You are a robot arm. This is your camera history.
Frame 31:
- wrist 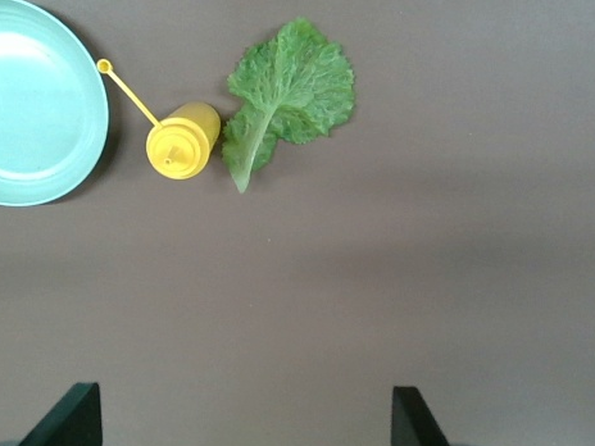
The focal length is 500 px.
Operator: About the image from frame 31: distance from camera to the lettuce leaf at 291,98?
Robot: 48.2 cm
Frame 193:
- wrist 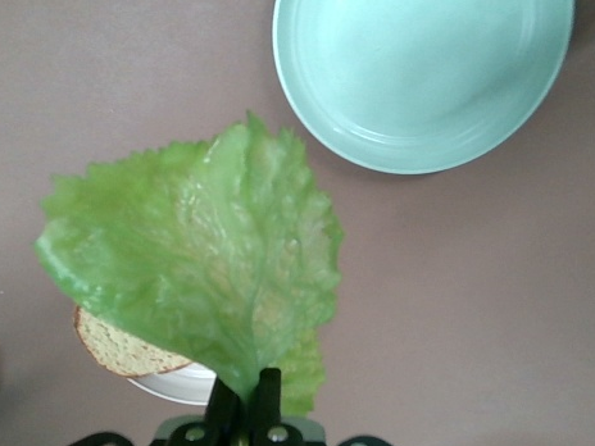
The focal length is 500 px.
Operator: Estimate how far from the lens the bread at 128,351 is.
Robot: 44.7 cm
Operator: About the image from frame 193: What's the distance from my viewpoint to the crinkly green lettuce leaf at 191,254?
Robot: 13.9 cm
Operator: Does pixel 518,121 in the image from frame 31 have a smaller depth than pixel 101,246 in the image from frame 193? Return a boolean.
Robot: False
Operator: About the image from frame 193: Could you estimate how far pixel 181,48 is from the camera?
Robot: 37.1 cm
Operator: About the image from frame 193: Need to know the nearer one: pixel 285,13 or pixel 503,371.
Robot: Pixel 285,13
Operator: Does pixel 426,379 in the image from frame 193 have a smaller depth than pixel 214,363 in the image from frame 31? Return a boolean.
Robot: True
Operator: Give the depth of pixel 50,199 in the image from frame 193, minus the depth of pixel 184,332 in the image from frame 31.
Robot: -43.7 cm
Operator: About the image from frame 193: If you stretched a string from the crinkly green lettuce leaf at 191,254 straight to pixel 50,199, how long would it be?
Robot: 4.5 cm
